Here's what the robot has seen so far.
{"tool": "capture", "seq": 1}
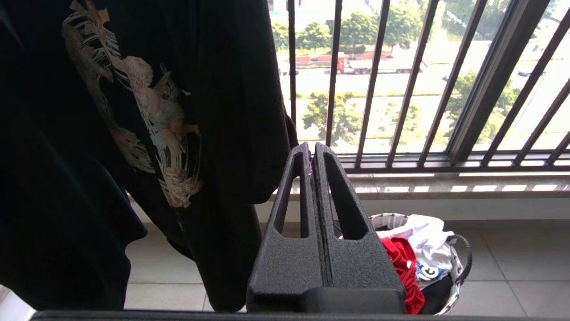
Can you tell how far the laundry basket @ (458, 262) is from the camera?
Estimated at 83.1 cm.

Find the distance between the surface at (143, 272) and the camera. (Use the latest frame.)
Roughly 122.9 cm.

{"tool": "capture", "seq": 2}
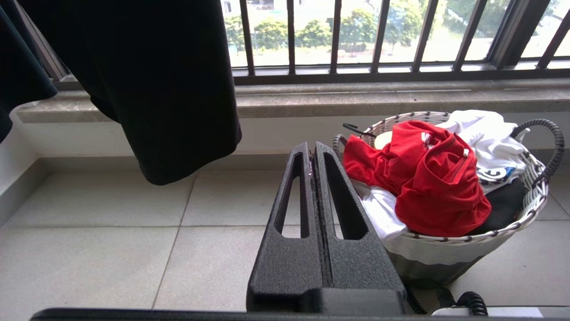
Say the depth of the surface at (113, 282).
78.7 cm or so.

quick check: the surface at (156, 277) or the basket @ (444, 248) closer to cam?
I'd say the basket @ (444, 248).

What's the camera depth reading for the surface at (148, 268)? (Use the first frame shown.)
Somewhere near 124.1 cm.

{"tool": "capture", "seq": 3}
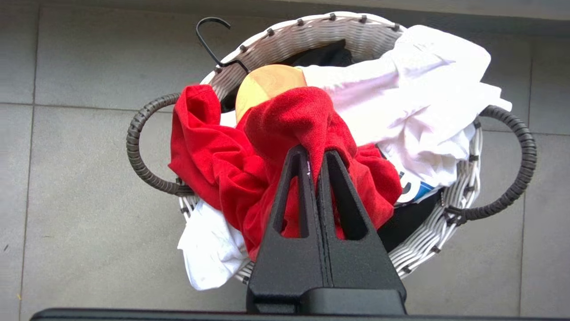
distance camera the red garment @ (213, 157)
I'd estimate 32.1 cm.

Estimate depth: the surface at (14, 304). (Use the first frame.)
The depth is 105.3 cm.

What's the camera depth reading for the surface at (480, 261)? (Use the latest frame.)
The depth is 68.9 cm.

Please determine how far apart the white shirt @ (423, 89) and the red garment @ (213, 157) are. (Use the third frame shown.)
Close to 25.3 cm.

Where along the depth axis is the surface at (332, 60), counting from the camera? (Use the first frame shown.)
Maybe 86.8 cm.

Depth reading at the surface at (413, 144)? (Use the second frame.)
Maybe 49.1 cm.

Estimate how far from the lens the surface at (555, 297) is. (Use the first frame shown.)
107.6 cm, roughly.

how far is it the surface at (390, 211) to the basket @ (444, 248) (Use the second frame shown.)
Somewhere around 10.8 cm.

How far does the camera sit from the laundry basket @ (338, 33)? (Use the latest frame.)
That's 38.3 cm.

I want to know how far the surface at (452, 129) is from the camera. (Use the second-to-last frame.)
It's roughly 64.0 cm from the lens.

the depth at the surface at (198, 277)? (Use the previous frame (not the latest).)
Its depth is about 78.7 cm.

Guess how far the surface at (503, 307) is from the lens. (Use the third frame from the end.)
Roughly 106.0 cm.

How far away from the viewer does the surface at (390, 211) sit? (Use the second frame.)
I'd say 48.4 cm.

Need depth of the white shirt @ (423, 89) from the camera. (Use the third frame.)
33.6 cm, roughly.

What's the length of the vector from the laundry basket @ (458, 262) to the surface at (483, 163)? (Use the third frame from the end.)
The distance is about 50.8 cm.

